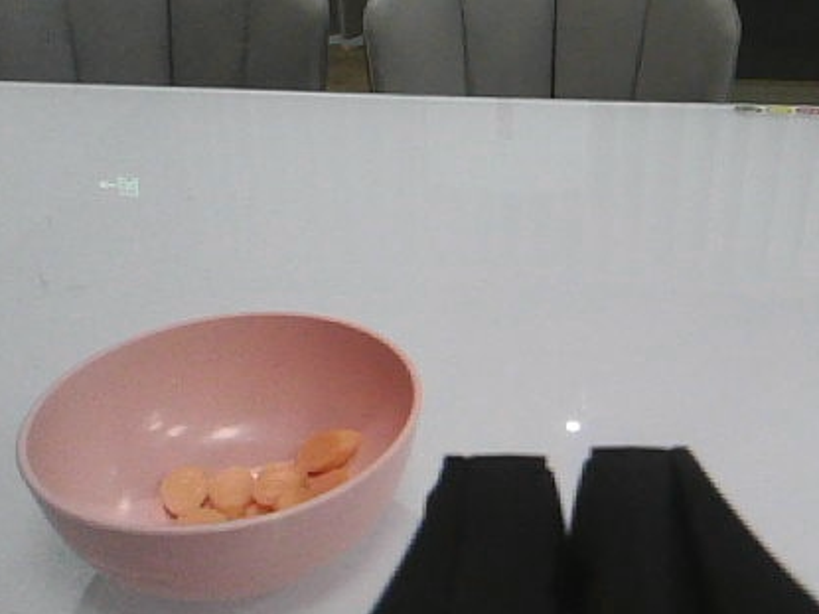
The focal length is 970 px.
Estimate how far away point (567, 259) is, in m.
0.602
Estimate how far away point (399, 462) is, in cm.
33.4
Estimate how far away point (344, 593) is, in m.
0.347
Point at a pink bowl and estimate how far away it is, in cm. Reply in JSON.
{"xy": [227, 389], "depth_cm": 40.1}
